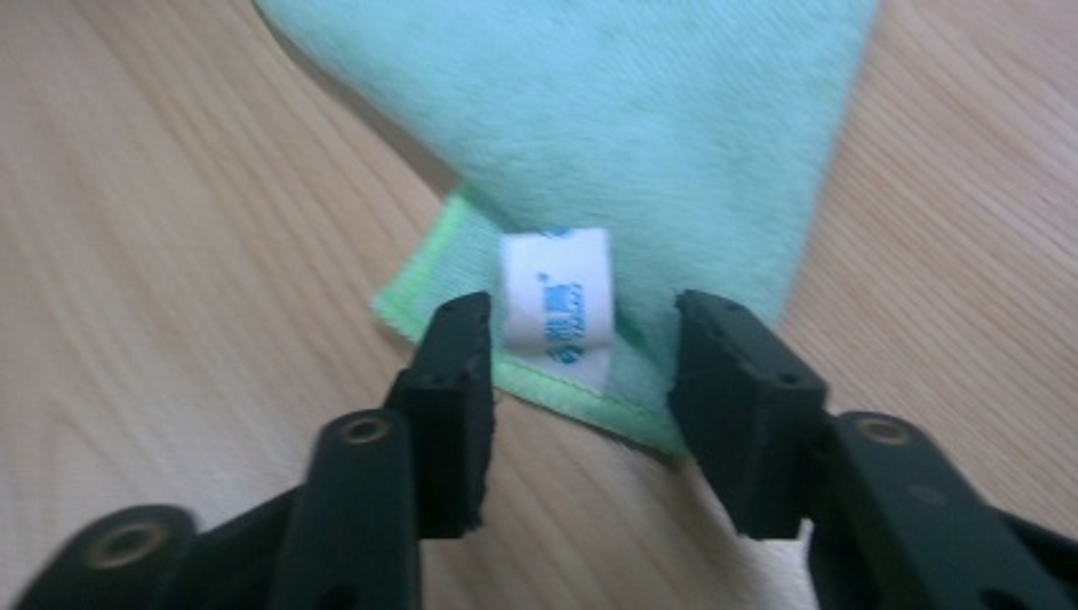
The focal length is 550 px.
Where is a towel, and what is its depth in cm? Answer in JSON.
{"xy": [631, 118], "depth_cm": 12.4}
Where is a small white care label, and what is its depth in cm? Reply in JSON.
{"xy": [555, 260], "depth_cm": 10.0}
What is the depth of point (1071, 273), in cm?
11.8
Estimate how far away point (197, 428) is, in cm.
12.3
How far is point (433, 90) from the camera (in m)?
0.14
